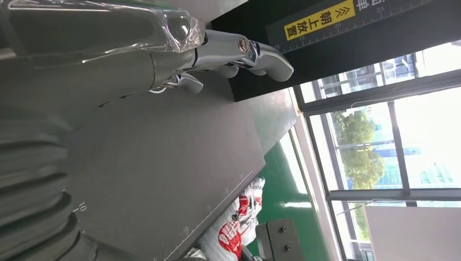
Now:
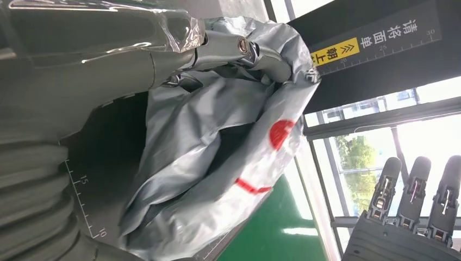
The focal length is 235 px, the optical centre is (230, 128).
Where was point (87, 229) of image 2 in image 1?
hidden
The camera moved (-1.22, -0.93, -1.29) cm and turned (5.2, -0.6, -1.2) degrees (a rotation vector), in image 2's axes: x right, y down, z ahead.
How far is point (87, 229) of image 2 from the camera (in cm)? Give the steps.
Match in image 1: hidden, so can't triangulate
Estimated depth ≈ 19.3 cm
